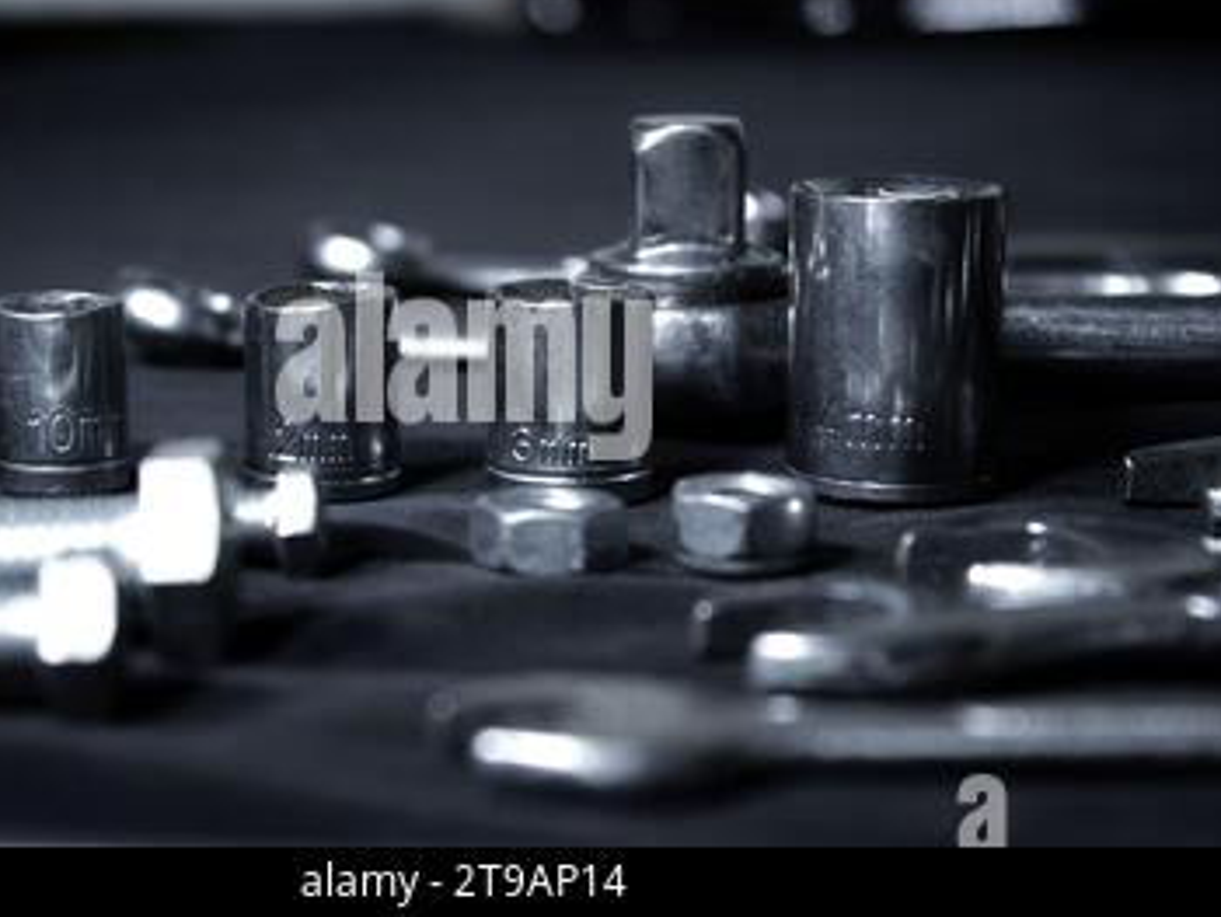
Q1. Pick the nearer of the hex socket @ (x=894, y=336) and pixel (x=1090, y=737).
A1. pixel (x=1090, y=737)

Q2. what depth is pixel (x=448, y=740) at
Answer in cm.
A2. 33.7

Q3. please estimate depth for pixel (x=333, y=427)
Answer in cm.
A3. 42.3

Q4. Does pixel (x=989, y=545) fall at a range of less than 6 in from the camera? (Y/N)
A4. N

